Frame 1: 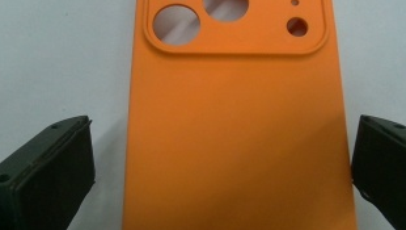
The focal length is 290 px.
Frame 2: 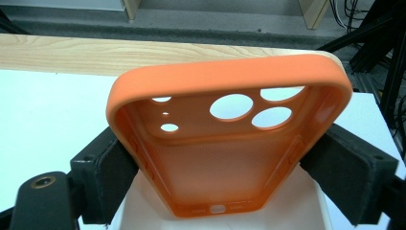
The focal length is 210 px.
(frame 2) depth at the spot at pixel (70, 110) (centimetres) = 23.8
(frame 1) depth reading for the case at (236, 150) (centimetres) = 8.6
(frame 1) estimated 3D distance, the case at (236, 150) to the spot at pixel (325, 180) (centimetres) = 3.0
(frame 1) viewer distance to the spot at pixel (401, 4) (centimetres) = 12.1
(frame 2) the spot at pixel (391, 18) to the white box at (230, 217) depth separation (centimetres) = 68.7
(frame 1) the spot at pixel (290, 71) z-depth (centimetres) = 10.2
